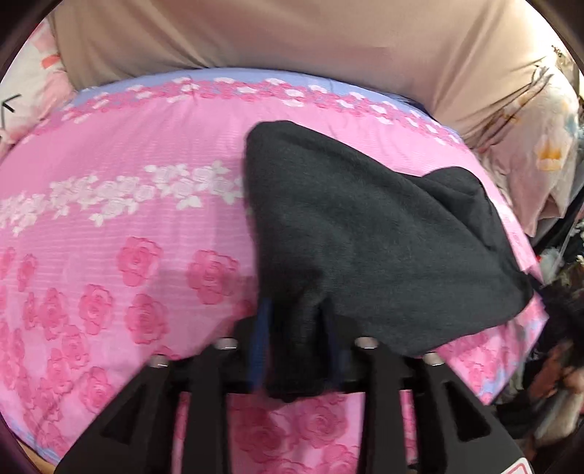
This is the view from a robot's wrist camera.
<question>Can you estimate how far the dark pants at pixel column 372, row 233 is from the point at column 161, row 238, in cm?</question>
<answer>15.8 centimetres</answer>
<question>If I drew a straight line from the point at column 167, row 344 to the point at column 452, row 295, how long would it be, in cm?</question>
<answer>21.4 centimetres</answer>
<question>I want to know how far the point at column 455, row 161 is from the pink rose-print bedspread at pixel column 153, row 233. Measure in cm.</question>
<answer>57.5 centimetres</answer>
